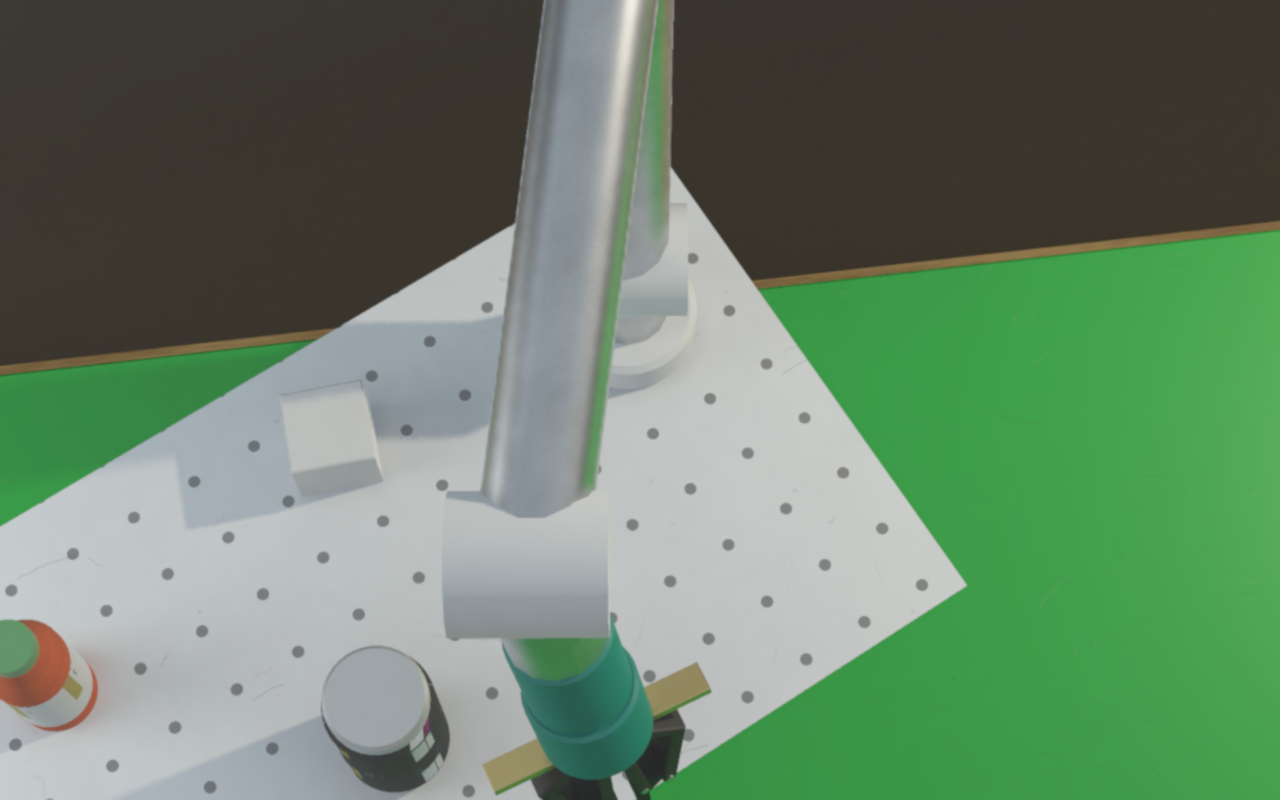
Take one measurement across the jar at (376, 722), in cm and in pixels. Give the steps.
Physical size ≈ 6.1 cm
Edges: (334, 744), (435, 694)
Apparent size = √((435 - 334)² + (744 - 694)²) = 113 px
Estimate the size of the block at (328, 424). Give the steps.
Physical size ≈ 6.5 cm
Edges: (321, 387), (340, 489)
Apparent size = √((340 - 321)² + (489 - 387)²) = 104 px
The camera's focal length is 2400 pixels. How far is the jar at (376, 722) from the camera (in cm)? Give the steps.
Depth = focal length × physical size / apparent size = 2400 × 6.1 / 113 = 129.6 cm
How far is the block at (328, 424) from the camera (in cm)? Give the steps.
Depth = focal length × physical size / apparent size = 2400 × 6.5 / 104 = 150.0 cm
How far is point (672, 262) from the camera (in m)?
1.37
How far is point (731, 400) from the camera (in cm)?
148.7
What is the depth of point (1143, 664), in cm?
143.5
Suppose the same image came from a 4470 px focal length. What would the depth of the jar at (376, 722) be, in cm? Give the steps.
Depth = focal length × physical size / apparent size = 4470 × 6.1 / 113 = 241.3 cm
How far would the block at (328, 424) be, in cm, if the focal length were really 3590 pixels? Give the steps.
Depth = focal length × physical size / apparent size = 3590 × 6.5 / 104 = 224.4 cm
